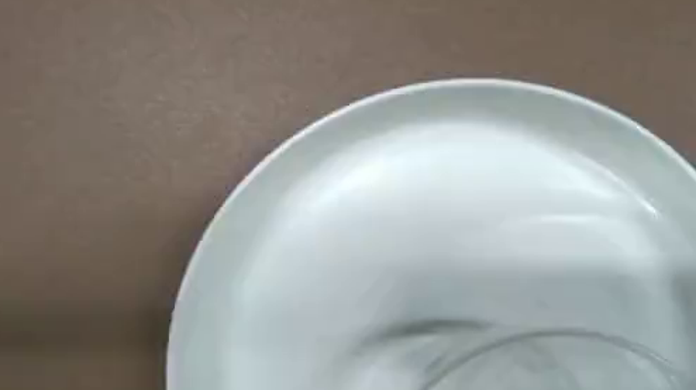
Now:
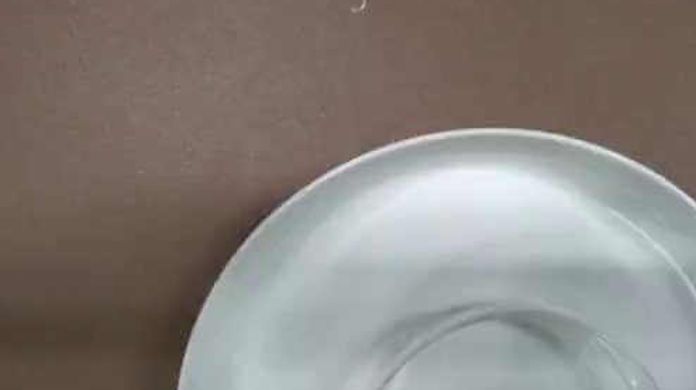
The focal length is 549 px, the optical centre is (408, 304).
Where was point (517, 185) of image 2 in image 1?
[509, 154]
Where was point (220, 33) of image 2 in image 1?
[200, 2]
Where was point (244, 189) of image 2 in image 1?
[227, 163]
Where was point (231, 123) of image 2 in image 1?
[213, 95]
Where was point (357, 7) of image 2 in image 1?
out of view
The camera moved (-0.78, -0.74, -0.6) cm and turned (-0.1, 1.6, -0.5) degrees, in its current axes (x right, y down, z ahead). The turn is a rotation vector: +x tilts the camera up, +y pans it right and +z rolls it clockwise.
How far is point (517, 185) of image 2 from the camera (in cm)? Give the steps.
Same point in image 1: (509, 154)
Lens distortion: small
Without the rotation = (509, 154) rotated by (0.1, -1.6, 0.5) degrees = (495, 155)
Shift in y = 155 - 185 = -30 px
Pixels from centre = 155 - 304 = -149 px
Depth = (focal length × move down - pixels from centre × move ahead) / shift = (549 × (-0.74) - (-149) × (-0.6)) / (-30) = (-406.26 - 89.4) / (-30) = -495.66 / (-30) = 16.5 cm
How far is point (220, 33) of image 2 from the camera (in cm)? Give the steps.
Same point in image 1: (200, 2)
Lens distortion: small
Without the rotation = (200, 2) rotated by (0.1, -1.6, 0.5) degrees = (185, -4)
Shift in y = -4 - 33 = -37 px
Pixels from centre = -4 - 304 = -308 px
Depth = (focal length × move down - pixels from centre × move ahead) / shift = (549 × (-0.74) - (-308) × (-0.6)) / (-37) = (-406.26 - 184.8) / (-37) = -591.06 / (-37) = 16.0 cm
